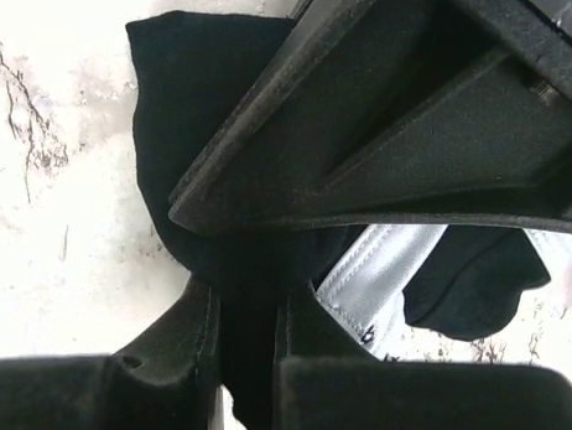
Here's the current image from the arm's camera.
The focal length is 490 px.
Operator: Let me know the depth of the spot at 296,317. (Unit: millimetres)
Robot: 97 mm
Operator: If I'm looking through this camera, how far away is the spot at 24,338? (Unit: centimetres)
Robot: 14.9 cm
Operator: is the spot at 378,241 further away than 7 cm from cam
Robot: yes
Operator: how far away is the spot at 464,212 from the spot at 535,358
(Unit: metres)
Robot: 0.133 m
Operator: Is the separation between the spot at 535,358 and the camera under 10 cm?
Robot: no
